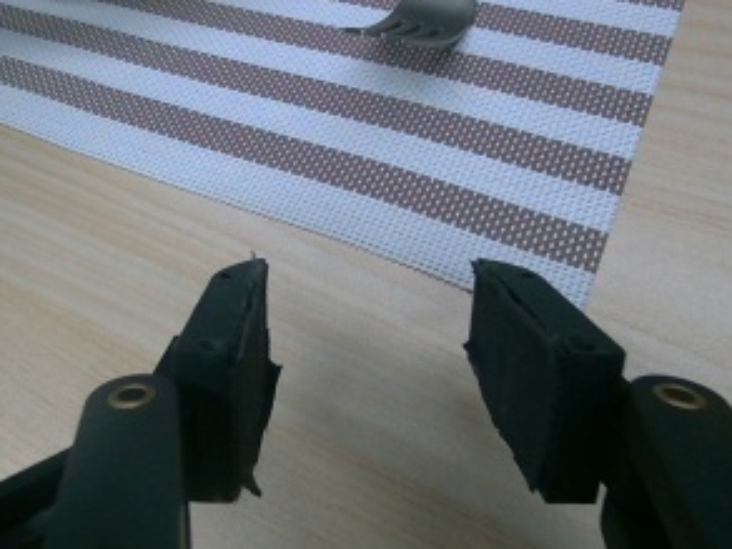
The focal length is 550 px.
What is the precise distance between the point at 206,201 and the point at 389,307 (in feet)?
0.194

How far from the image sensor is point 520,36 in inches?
6.44

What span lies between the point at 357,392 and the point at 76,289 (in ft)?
0.259

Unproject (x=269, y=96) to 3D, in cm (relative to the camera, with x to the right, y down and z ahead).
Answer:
(-2.9, -5.4, 16.1)

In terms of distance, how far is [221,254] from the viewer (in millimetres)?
139

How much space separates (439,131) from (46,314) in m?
0.115

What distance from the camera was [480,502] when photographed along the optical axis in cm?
11.0

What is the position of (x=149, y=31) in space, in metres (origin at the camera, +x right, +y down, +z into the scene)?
(-0.075, -0.084, 0.180)

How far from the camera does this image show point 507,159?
5.69 inches

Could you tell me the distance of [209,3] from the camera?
18.3cm

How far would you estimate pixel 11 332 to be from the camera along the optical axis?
0.133 meters

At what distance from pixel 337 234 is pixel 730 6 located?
0.433 ft

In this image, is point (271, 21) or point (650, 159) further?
point (271, 21)

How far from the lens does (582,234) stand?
5.25 inches

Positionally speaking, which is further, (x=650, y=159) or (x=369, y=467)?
(x=650, y=159)

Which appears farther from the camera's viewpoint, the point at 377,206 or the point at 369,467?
the point at 377,206

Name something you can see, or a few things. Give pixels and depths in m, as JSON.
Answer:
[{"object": "fork", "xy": [432, 13], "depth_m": 0.164}, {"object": "striped placemat", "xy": [294, 104], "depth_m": 0.159}]

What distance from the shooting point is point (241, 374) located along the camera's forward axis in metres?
0.072
